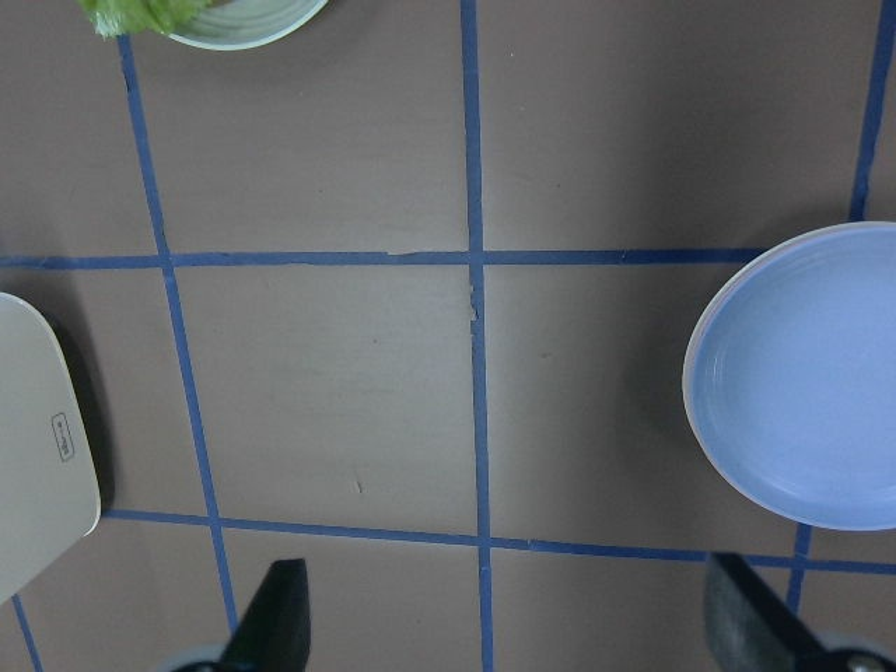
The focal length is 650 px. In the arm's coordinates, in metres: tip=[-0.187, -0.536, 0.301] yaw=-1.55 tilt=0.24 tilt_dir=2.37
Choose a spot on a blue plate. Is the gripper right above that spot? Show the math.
Blue plate: pixel (788, 381)
Going straight down, the gripper lands at: (547, 296)
Error right in the image ≈ 0.162 m
Error up in the image ≈ -0.056 m
Image right, in the arm's axes = (cos(yaw), sin(yaw)) = (cos(-1.55), sin(-1.55)) = (0.021, -1.000)
Image up, in the arm's axes = (-sin(yaw), cos(yaw)) = (1.000, 0.021)
Move = error right · image right + error up · image up = 0.162 · (0.021, -1.000) + (-0.056) · (1.000, 0.021) = (-0.053, -0.163) m
Target = tip + move = (-0.187, -0.536) + (-0.053, -0.163) = (-0.240, -0.699) m
Distance to move = √((-0.053)² + (-0.163)²) = 0.171 m
Lined up (within 0.02 m)? 0.171 ≥ 0.02, so no
